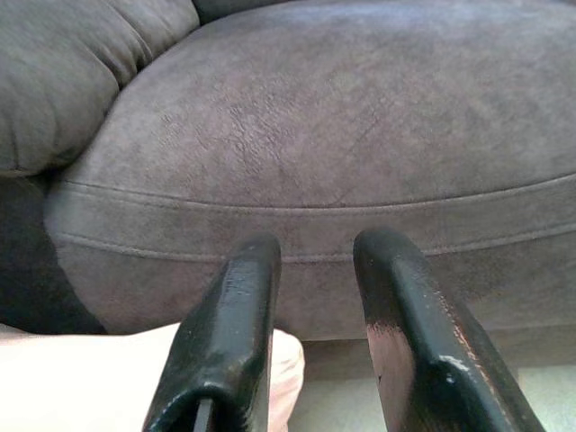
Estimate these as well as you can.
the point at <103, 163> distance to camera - 25.7 centimeters.
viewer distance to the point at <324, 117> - 25.6 centimeters.
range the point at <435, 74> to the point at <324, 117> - 9.2 centimeters.
